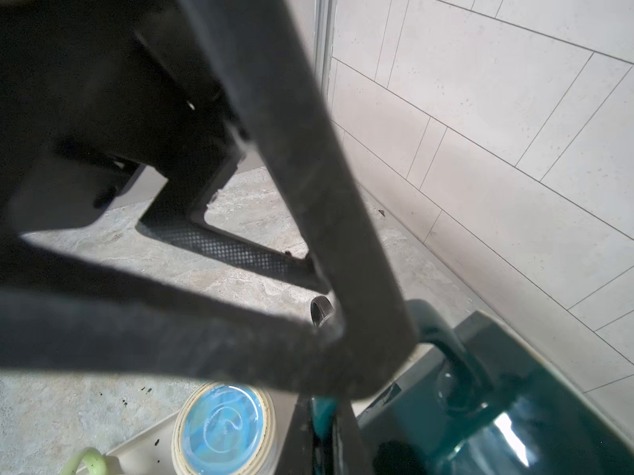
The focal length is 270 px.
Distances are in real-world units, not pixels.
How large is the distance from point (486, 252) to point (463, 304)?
95 millimetres

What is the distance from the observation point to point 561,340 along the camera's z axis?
0.395m

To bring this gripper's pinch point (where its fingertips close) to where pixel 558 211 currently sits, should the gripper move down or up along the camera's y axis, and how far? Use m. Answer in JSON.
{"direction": "up", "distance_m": 0.088}

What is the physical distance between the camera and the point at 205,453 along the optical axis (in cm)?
20.2

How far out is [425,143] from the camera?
1.630ft

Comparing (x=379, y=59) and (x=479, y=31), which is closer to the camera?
(x=479, y=31)

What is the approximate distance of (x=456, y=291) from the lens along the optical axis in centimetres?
47.0

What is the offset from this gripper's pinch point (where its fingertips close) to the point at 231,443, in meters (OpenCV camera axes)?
(-0.071, 0.101, 0.118)

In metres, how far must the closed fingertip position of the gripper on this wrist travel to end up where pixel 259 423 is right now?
0.163

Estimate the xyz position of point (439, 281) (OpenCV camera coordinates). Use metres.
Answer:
(0.226, 0.079, 0.481)

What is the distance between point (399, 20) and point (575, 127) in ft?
1.035

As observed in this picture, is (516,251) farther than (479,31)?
Yes

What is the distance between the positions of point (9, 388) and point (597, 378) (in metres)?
0.788

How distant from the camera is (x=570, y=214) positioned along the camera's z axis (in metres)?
0.347

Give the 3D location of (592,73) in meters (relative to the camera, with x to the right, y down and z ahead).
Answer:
(0.303, -0.167, 0.298)

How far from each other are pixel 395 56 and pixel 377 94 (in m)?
0.071

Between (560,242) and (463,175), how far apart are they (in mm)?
165

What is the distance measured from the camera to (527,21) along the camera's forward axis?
0.333 metres

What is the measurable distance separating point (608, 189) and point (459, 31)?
277mm

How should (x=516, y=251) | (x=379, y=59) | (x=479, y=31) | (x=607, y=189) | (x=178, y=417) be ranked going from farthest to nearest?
(x=379, y=59) → (x=516, y=251) → (x=479, y=31) → (x=607, y=189) → (x=178, y=417)

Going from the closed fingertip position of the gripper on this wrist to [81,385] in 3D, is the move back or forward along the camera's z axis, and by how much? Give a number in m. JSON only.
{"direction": "forward", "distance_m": 0.237}

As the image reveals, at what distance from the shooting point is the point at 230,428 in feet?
0.706

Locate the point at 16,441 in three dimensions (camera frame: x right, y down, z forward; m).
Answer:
(-0.333, 0.210, 0.286)

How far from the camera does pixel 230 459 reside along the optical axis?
0.661 feet

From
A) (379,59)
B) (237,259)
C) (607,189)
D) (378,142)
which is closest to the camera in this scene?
(237,259)

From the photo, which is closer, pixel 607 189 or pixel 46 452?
pixel 46 452

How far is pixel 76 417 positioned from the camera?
12.03 inches
